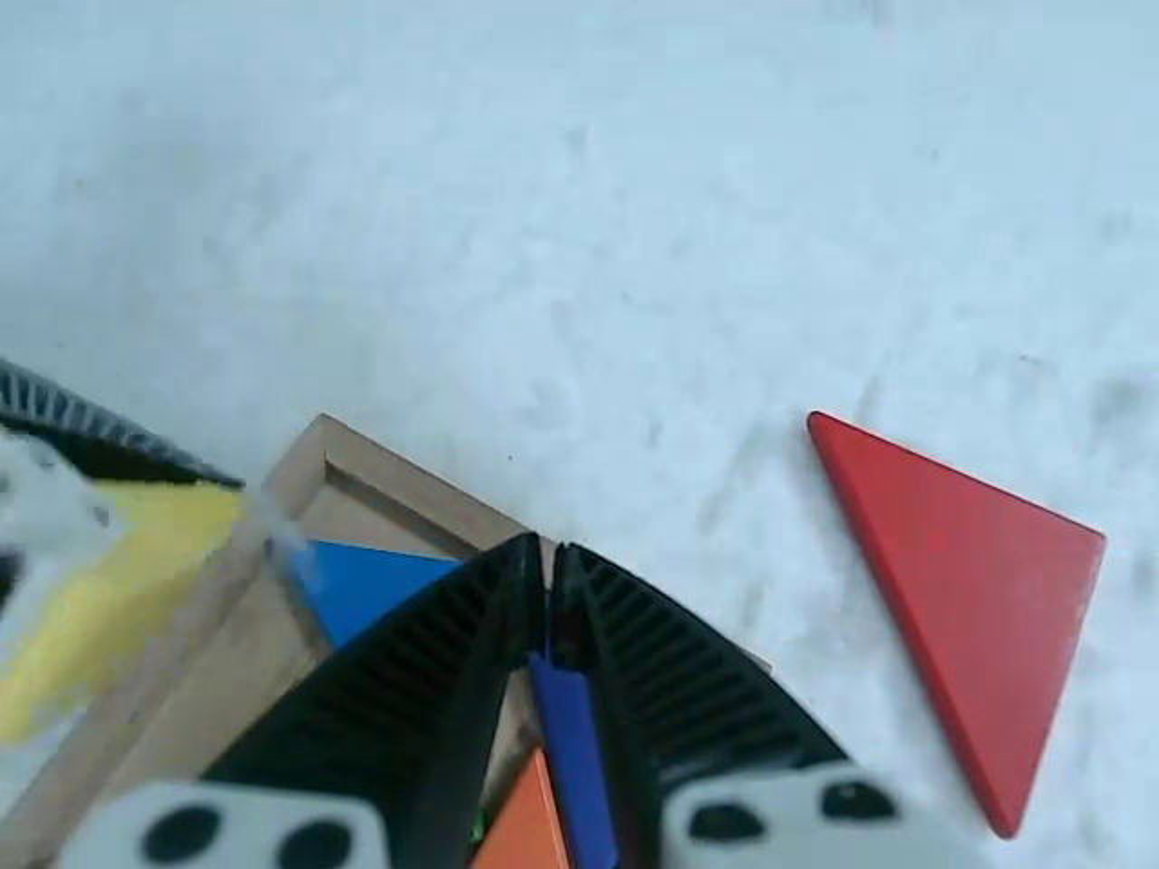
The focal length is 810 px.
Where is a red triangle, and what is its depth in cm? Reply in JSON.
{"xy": [951, 571], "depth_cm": 18.5}
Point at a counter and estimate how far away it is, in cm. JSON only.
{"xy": [545, 181], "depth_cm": 23.9}
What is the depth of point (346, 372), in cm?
21.6
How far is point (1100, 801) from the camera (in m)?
0.173
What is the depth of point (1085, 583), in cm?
18.3
